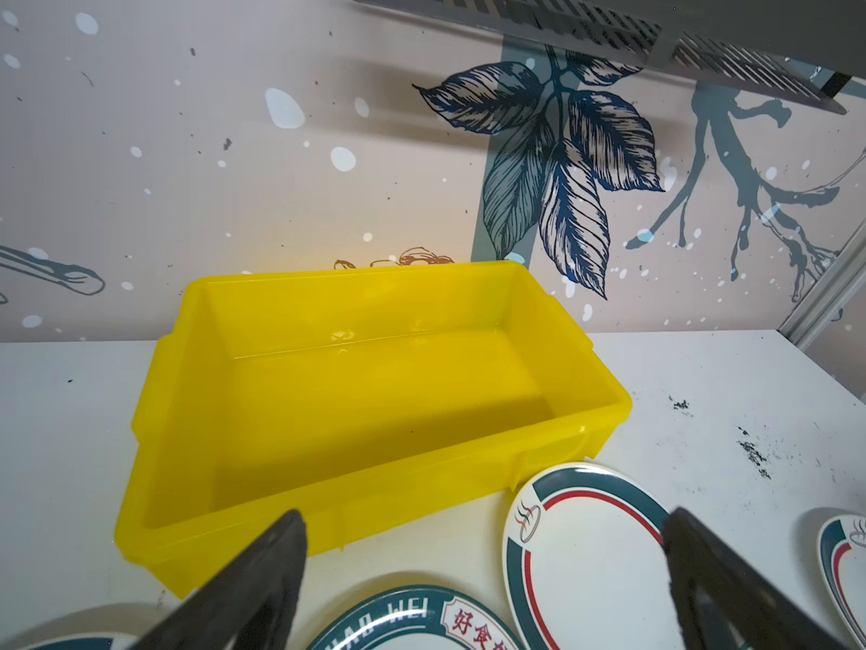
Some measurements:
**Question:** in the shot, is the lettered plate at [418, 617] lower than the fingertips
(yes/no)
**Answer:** Yes.

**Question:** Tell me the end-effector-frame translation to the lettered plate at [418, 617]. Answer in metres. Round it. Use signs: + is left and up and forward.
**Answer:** 0.04, -0.20, 0.08

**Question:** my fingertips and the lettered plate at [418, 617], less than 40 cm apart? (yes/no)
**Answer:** Yes.

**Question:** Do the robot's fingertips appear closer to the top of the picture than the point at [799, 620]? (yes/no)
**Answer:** Yes.

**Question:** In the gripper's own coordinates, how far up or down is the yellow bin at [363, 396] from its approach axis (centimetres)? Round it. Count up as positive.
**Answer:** -16

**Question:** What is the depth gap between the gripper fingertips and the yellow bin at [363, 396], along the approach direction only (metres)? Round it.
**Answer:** 0.26

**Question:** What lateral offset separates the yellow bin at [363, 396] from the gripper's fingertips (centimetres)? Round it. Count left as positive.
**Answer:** 12

